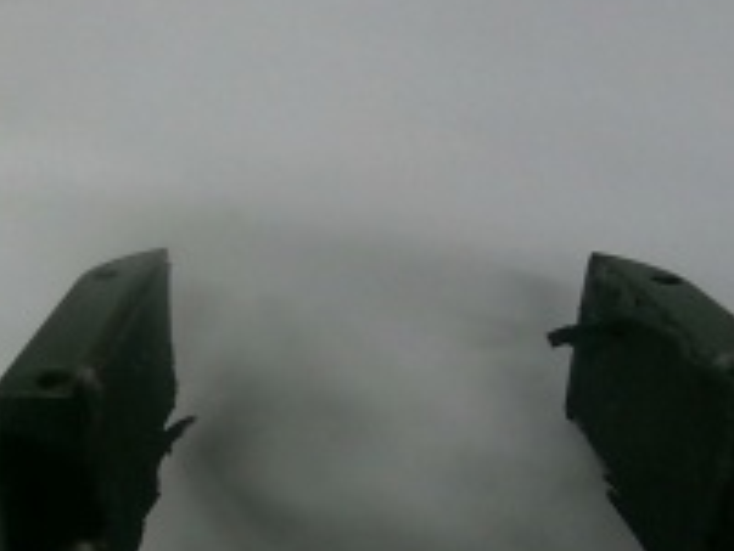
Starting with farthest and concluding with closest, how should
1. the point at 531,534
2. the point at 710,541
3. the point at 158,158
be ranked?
1. the point at 158,158
2. the point at 531,534
3. the point at 710,541

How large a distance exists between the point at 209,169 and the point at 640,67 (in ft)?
0.276

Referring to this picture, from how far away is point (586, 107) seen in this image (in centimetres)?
15.1

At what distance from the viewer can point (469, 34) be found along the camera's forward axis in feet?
0.519

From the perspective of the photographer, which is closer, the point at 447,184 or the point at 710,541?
the point at 710,541

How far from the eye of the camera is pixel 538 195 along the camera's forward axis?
5.62 inches

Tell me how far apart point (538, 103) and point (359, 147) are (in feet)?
0.115

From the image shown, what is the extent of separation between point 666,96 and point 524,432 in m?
0.072

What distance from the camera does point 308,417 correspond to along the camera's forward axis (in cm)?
12.3

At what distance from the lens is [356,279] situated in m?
0.134

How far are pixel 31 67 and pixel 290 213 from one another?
61mm

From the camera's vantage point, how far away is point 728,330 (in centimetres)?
8.2

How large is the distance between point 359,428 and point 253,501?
0.064 ft

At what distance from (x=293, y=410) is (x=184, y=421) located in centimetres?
1.8

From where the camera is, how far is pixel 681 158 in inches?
5.81

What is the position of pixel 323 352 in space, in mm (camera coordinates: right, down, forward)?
(-7, 12, 128)

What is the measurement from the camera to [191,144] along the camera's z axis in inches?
5.64

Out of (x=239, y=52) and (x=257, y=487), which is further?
(x=239, y=52)

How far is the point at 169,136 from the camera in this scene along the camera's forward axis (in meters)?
0.144

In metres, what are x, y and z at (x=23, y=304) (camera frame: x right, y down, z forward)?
(-0.057, 0.005, 0.127)

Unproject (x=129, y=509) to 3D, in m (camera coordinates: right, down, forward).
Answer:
(-0.024, 0.024, 0.079)

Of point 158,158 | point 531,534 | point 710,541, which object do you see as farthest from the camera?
point 158,158
